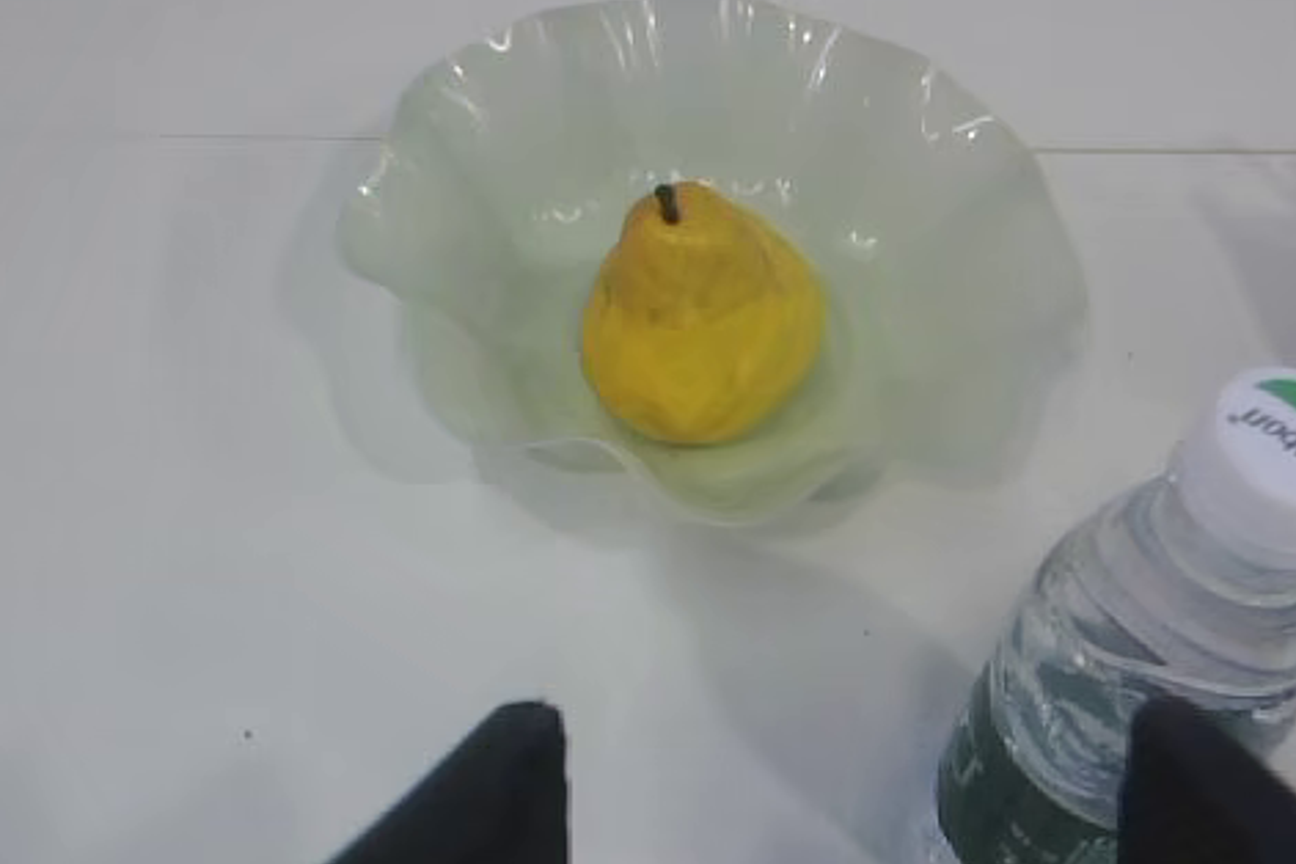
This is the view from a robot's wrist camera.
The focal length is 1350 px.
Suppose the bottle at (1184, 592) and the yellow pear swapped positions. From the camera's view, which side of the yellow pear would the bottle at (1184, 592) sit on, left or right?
left
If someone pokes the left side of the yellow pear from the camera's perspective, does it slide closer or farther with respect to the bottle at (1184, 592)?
closer
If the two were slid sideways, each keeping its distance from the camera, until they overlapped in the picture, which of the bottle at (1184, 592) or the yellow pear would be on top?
the bottle
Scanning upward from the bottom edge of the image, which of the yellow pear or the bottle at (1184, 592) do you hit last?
the yellow pear
